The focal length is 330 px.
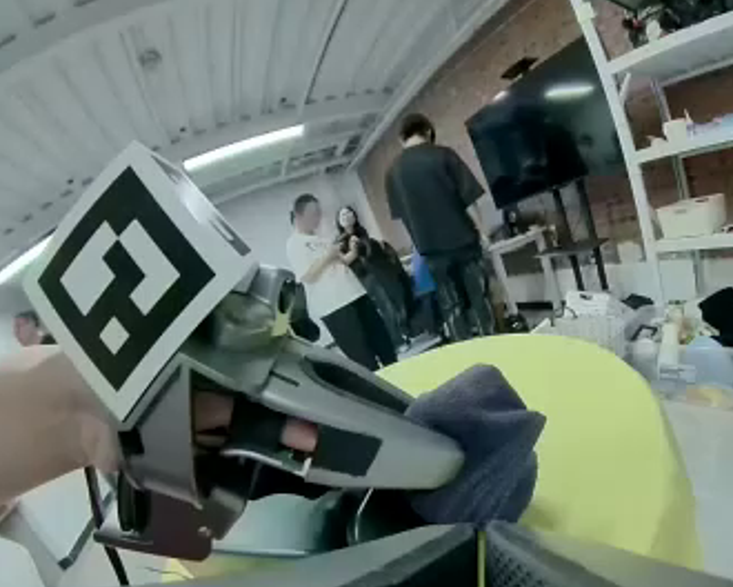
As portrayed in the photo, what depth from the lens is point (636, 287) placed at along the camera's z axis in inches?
77.72

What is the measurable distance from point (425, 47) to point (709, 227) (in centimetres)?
351.7

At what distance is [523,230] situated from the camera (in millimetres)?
2794

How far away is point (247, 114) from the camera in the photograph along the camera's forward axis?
376.6 centimetres

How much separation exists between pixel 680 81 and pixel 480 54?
72.16 inches

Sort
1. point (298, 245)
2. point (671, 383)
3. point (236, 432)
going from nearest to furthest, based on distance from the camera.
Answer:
1. point (236, 432)
2. point (671, 383)
3. point (298, 245)

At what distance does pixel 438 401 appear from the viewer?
16.1 cm

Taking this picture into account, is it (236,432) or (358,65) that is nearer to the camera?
(236,432)

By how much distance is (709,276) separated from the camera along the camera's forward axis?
55.84 inches

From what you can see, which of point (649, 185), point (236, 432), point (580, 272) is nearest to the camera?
point (236, 432)

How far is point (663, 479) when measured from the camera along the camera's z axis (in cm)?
14.2

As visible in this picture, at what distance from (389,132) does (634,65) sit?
3815mm

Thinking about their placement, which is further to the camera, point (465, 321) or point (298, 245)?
point (298, 245)

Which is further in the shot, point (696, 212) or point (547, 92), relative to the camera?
point (547, 92)

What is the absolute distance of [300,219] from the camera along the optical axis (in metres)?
2.637

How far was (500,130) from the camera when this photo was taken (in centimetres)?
223.1

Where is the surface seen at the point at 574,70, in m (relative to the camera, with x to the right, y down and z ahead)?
(1.049, -1.336, 1.545)

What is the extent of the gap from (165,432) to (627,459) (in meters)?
0.284

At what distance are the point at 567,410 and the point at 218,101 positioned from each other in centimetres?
399.4

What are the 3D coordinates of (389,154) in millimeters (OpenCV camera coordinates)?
(262, -1985, 4839)

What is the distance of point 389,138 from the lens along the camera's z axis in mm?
4704

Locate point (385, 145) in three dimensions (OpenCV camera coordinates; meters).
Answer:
(0.194, -2.125, 4.868)

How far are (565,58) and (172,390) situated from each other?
231.9cm
